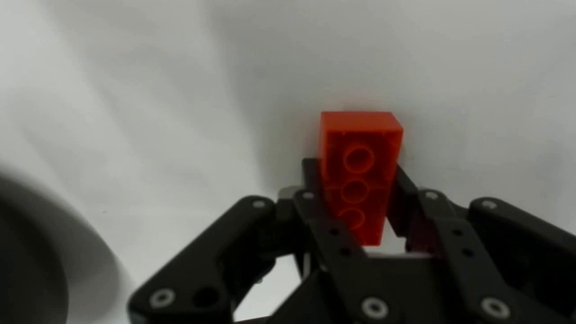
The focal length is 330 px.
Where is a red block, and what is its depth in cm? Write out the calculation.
Position in the image: (361, 134)
Opposite edges: (321, 176), (392, 179)
Size in pixels = √((392 − 321)² + (179 − 176)²) = 71 px
True size ≈ 3.1 cm
Depth = focal length × true size ÷ size in pixels = 330 × 3.1 ÷ 71 = 14.4 cm
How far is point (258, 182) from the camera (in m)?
0.179
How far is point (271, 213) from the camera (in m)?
0.115
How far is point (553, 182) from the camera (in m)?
0.164
